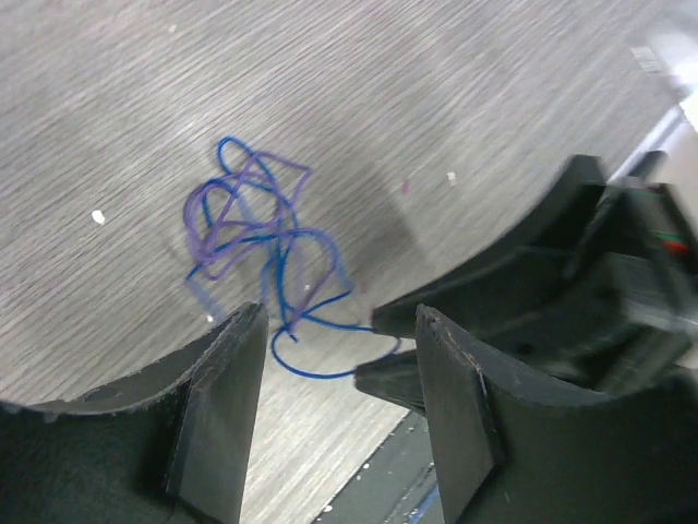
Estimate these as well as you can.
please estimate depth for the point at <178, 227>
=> 7.2 inches
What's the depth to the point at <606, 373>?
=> 4.9 inches
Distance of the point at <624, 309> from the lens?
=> 4.3 inches
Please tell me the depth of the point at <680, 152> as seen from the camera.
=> 15.3 inches
